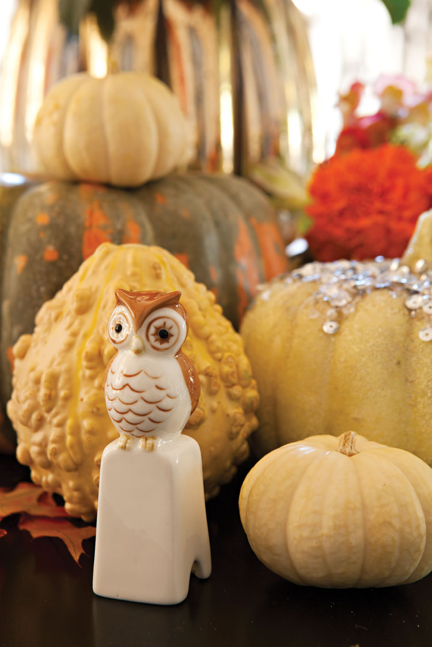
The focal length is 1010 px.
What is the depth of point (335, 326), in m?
0.49
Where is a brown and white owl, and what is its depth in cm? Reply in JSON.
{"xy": [149, 368], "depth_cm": 38.8}
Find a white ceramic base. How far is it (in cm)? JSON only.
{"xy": [150, 521], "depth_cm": 39.7}
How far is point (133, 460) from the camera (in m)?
0.40
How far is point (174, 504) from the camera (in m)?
0.40
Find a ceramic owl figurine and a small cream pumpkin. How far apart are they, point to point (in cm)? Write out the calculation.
Ceramic owl figurine: at (150, 458), depth ~ 39.6 cm
Small cream pumpkin: at (110, 130), depth ~ 54.3 cm
Offset in the image plane ~ 16.0 cm
Depth offset = 54.3 - 39.6 = 14.7 cm
Straight-line distance = sqrt(offset in the image plane**2 + depth offset**2) = sqrt(16.0**2 + 14.7**2) = 21.7 cm
